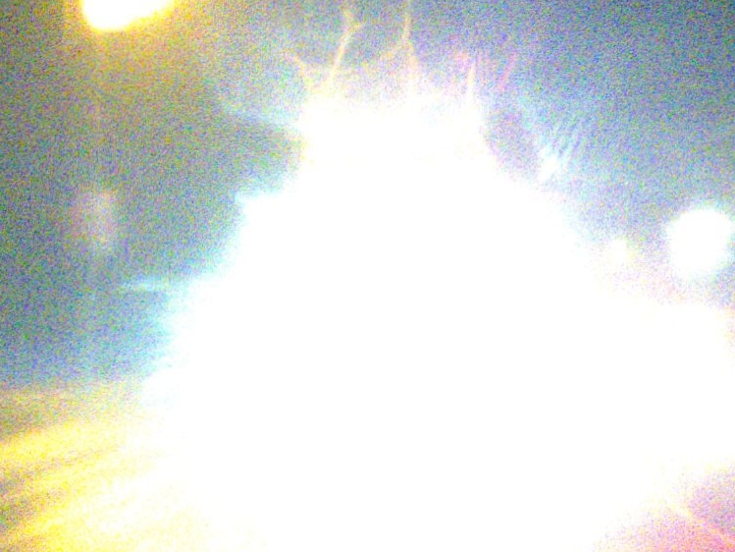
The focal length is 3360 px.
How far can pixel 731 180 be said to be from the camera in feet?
228

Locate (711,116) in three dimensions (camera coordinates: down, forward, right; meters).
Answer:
(-3.28, 69.49, 7.12)

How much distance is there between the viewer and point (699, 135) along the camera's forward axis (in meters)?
69.5

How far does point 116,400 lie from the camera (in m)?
44.6

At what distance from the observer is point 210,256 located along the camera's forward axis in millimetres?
69986

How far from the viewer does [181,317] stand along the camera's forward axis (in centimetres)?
6985

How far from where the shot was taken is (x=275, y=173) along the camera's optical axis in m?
70.0

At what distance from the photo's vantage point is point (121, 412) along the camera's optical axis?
142 feet

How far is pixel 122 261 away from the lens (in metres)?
45.4

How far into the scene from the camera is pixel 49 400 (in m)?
42.0
